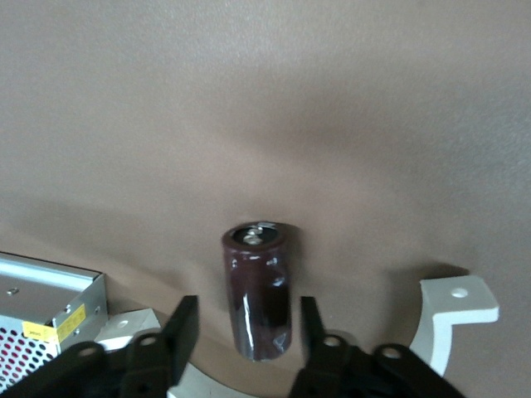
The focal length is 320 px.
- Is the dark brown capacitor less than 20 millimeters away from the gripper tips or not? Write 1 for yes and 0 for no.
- 0
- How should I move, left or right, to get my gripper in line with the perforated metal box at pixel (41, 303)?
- Left.
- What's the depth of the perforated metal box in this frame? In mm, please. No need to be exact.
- ~167 millimeters.
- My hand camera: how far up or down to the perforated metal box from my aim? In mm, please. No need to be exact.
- 9 millimeters up.
